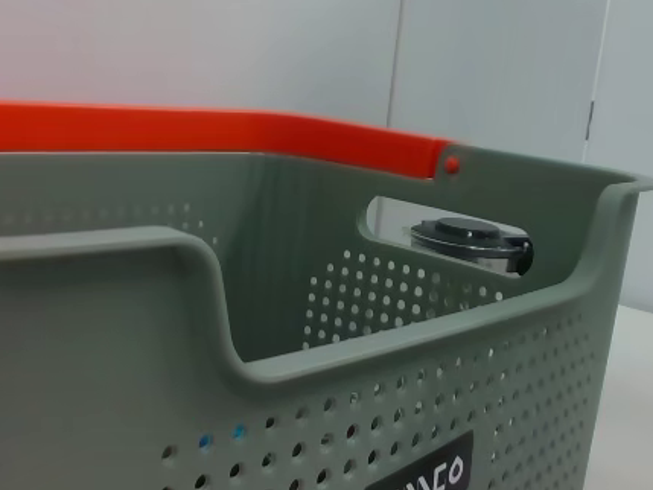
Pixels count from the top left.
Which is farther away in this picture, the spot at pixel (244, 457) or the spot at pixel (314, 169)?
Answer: the spot at pixel (314, 169)
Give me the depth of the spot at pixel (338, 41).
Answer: 641 millimeters
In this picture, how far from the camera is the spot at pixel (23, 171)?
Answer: 444 millimeters
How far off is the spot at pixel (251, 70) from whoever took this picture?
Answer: 586 millimeters
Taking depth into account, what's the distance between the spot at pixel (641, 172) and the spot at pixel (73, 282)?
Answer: 863 millimeters
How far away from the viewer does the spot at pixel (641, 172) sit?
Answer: 956 millimeters
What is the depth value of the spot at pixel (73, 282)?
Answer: 185 millimeters
